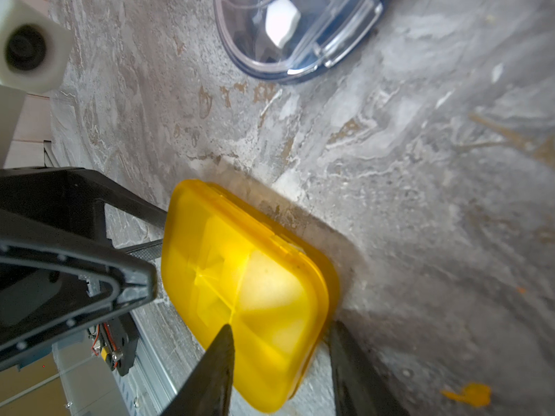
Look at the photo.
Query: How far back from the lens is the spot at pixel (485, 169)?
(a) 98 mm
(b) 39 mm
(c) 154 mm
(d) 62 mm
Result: (d)
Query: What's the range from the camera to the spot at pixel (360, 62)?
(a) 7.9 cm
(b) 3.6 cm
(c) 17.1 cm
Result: (a)
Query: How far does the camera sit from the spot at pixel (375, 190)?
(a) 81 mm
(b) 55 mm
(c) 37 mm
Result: (a)
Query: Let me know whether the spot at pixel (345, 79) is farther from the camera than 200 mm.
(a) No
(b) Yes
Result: (a)
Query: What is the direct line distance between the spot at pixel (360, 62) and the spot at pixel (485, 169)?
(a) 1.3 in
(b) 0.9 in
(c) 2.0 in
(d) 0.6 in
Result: (c)
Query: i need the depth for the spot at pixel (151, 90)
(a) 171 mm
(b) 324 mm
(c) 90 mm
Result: (a)
